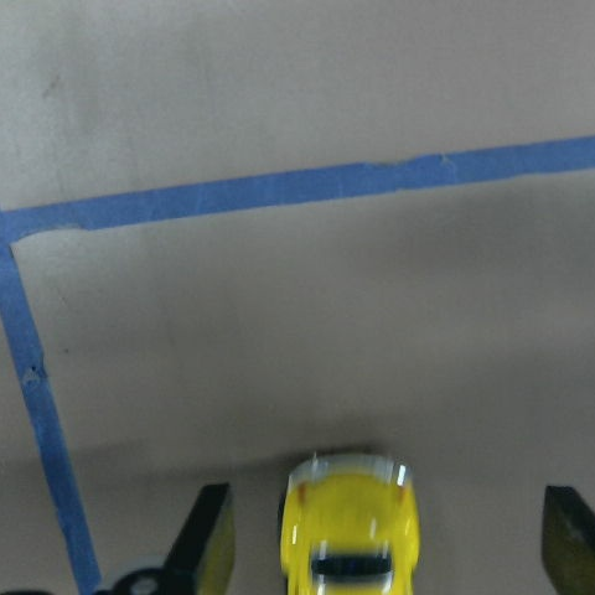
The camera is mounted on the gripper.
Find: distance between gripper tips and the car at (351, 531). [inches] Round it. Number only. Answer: 1
